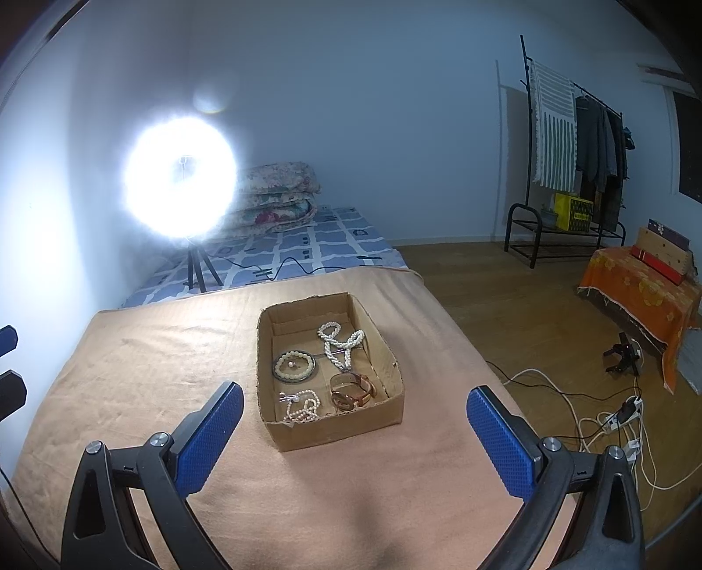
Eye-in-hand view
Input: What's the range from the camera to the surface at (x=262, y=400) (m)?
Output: 0.297 metres.
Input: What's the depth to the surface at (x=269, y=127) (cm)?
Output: 132.4 centimetres.
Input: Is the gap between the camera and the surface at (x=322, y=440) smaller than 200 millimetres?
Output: no
